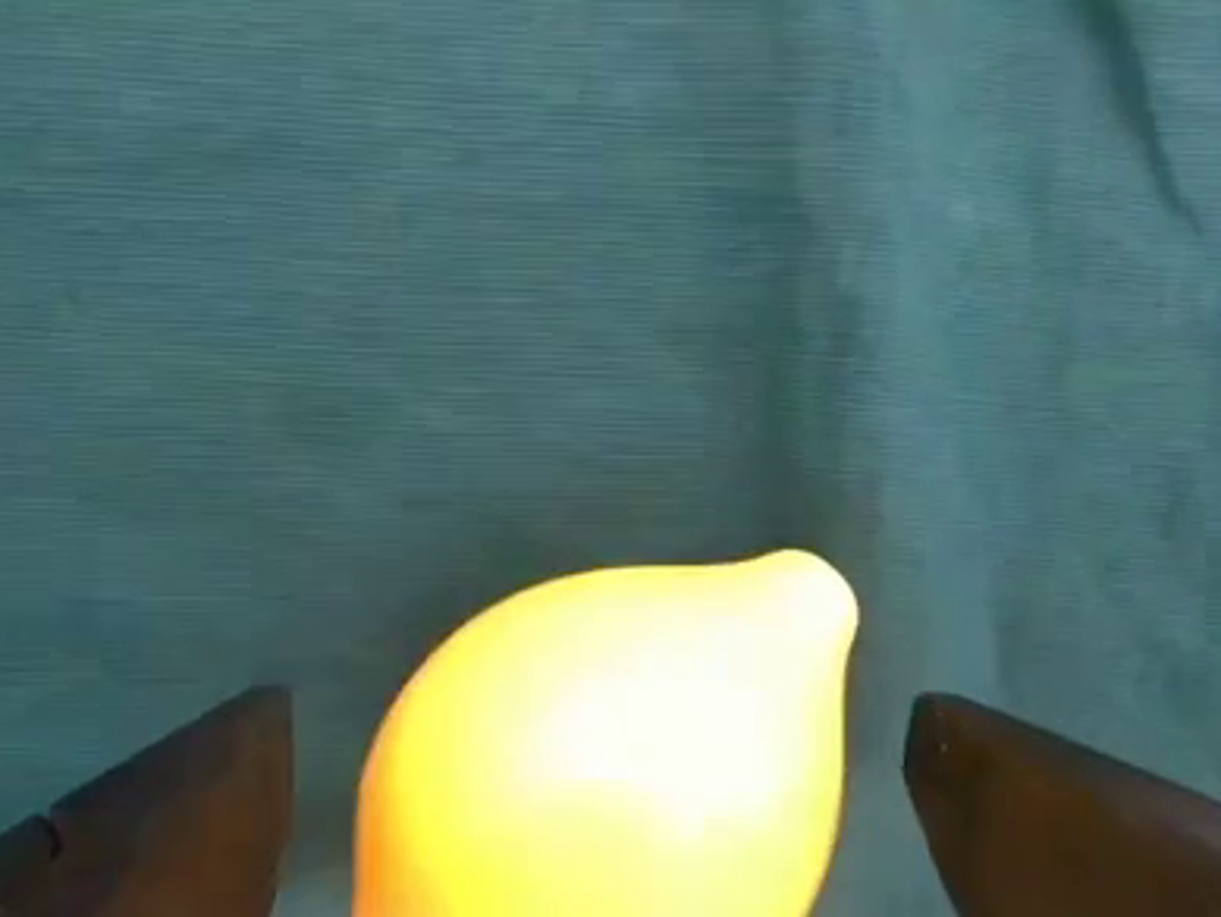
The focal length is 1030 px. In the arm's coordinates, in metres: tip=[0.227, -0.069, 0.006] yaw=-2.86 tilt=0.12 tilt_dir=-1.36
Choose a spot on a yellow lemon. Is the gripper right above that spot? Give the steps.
Yellow lemon: pixel (604, 792)
Where the gripper would land: (594, 735)
Error right in the picture ≈ -0.001 m
Error up in the picture ≈ 0.001 m
Picture right, in the arm's axes = (cos(yaw), sin(yaw)) = (cos(-2.86), sin(-2.86)) = (-0.961, -0.278)
Picture up, in the arm's axes = (-sin(yaw), cos(yaw)) = (0.278, -0.961)
Move = error right × picture right + error up × picture up = -0.001 × (-0.961, -0.278) + 0.001 × (0.278, -0.961) = (0.001, -0.001) m
New position = tip + move = (0.227, -0.069) + (0.001, -0.001) = (0.228, -0.070) m
Distance to move = √(0.001² + (-0.001)²) = 0.001 m
Lined up (within 0.02 m)? 0.001 < 0.02, so yes
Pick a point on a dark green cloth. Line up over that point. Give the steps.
Dark green cloth: pixel (114, 334)
Where the gripper would land: (594, 735)
Error right in the picture ≈ -0.049 m
Error up in the picture ≈ 0.041 m
Picture right, in the arm's axes = (cos(yaw), sin(yaw)) = (cos(-2.86), sin(-2.86)) = (-0.961, -0.278)
Picture up, in the arm's axes = (-sin(yaw), cos(yaw)) = (0.278, -0.961)
Move = error right × picture right + error up × picture up = -0.049 × (-0.961, -0.278) + 0.041 × (0.278, -0.961) = (0.058, -0.026) m
New position = tip + move = (0.227, -0.069) + (0.058, -0.026) = (0.285, -0.095) m
Distance to move = √(0.058² + (-0.026)²) = 0.064 m
Lined up to begin with (within 0.02 m)? 0.064 ≥ 0.02, so no
